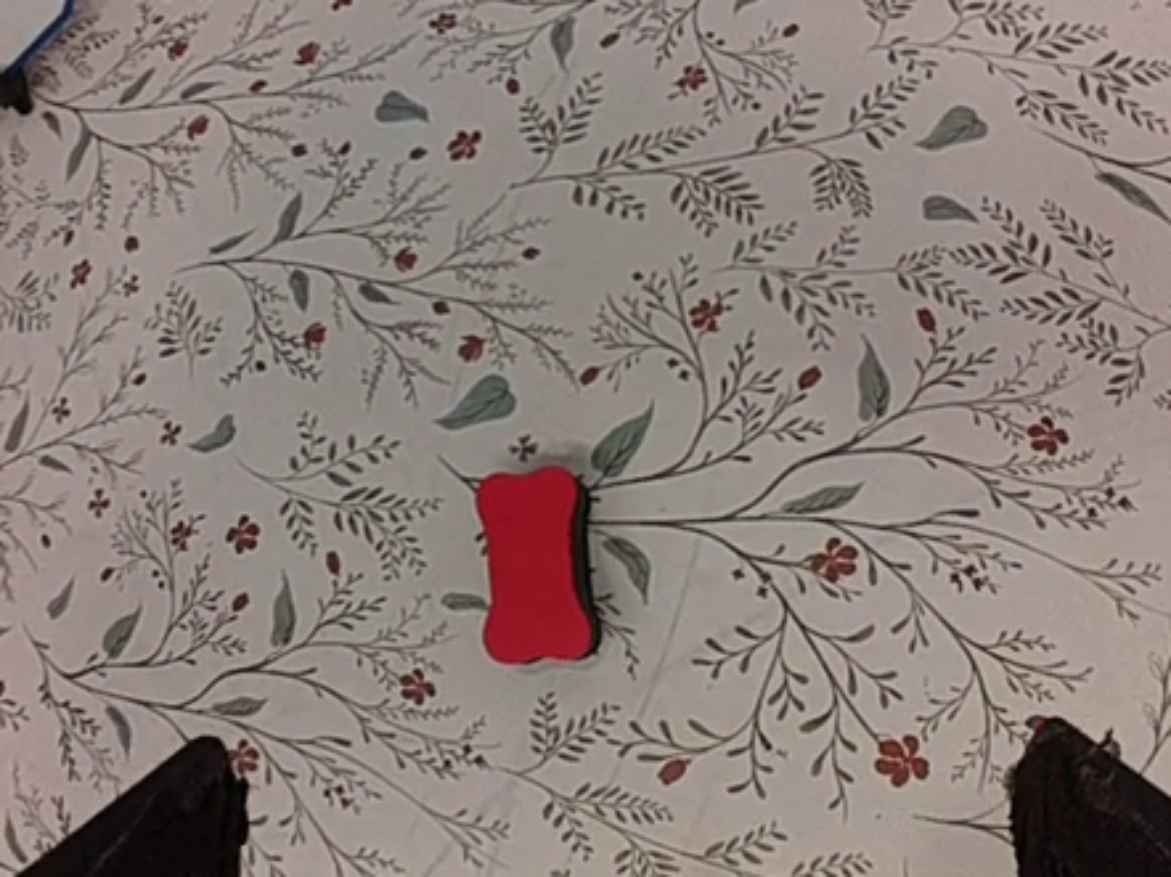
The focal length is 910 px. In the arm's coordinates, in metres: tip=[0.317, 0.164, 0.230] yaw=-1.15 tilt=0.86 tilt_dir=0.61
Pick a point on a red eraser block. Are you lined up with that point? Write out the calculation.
Red eraser block: at (533, 512)
Spot straight below the gripper: (768, 719)
Offset right in the picture ≈ -0.077 m
Offset up in the picture ≈ 0.076 m
Picture right, in the arm's axes = (cos(yaw), sin(yaw)) = (cos(-1.15), sin(-1.15)) = (0.408, -0.913)
Picture up, in the arm's axes = (-sin(yaw), cos(yaw)) = (0.913, 0.408)
Move = offset right * picture right + offset up * picture up = -0.077 * (0.408, -0.913) + 0.076 * (0.913, 0.408) = (0.038, 0.101) m
Target = tip + move = (0.317, 0.164) + (0.038, 0.101) = (0.355, 0.265) m
Distance to move = sqrt(0.038^2 + 0.101^2) = 0.108 m
Lined up (within 0.02 m)? 0.108 >= 0.02, so no
